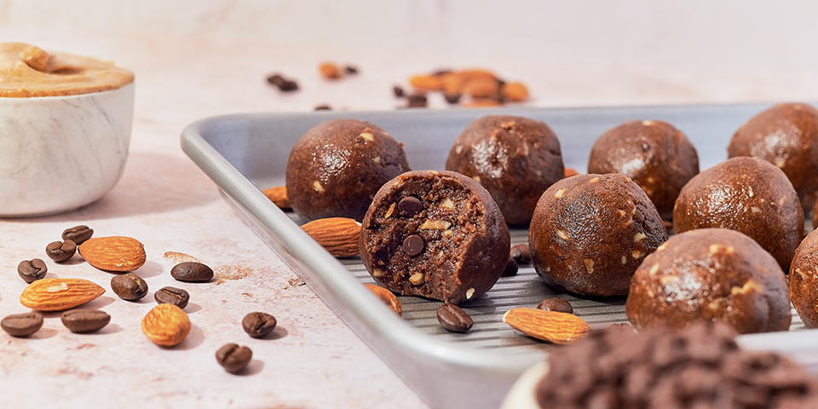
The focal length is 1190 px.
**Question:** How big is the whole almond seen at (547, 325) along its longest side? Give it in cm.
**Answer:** About 2.2cm, I think.

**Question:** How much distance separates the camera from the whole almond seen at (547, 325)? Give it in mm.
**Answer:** Around 297mm.

